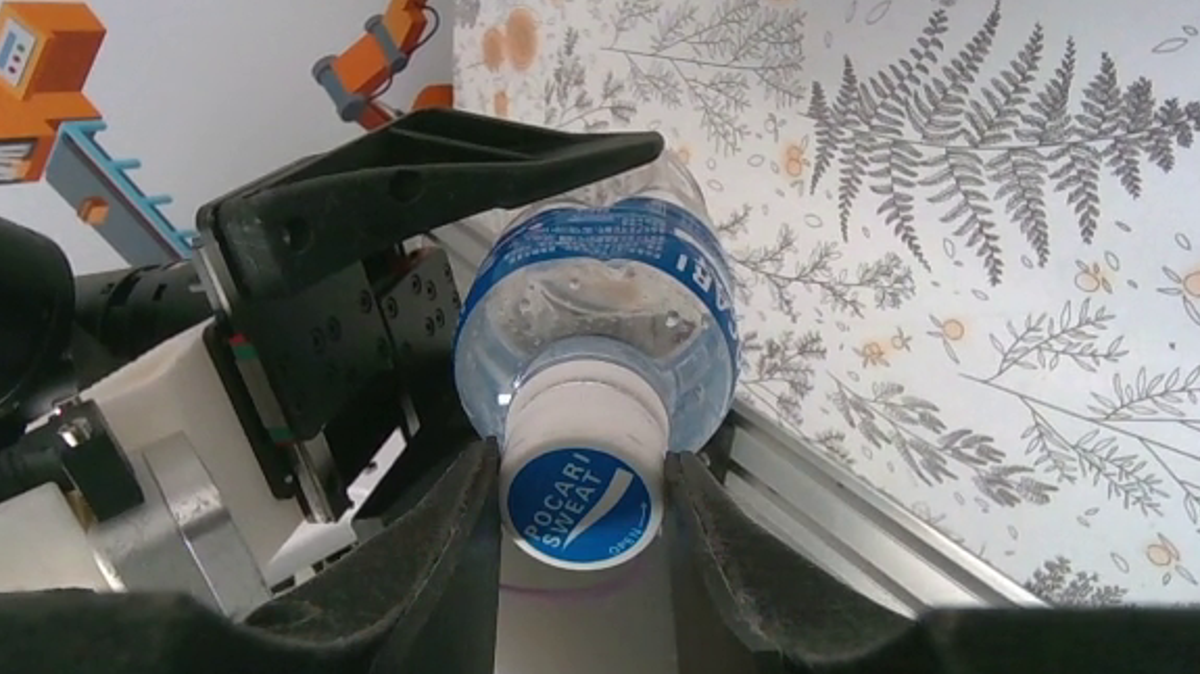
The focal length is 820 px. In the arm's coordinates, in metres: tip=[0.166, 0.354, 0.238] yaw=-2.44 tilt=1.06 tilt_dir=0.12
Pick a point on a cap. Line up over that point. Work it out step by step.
Cap: at (583, 501)
Going straight down, the gripper lands at: (1166, 279)
Offset right in the image ≈ 0.013 m, ignoring height (the point only appears left of the landing spot because of the viewpoint)
Offset up in the image ≈ 0.002 m
Image right, in the arm's axes = (cos(yaw), sin(yaw)) = (cos(-2.44), sin(-2.44)) = (-0.764, -0.645)
Image up, in the arm's axes = (-sin(yaw), cos(yaw)) = (0.645, -0.764)
Move = offset right × image right + offset up × image up = 0.013 × (-0.764, -0.645) + 0.002 × (0.645, -0.764) = (-0.009, -0.010) m
Goal = tip + move = (0.166, 0.354) + (-0.009, -0.010) = (0.157, 0.344) m
Length of the move = √((-0.009)² + (-0.010)²) = 0.013 m
Lined up to begin with (within 0.02 m)? 0.013 < 0.02, so yes
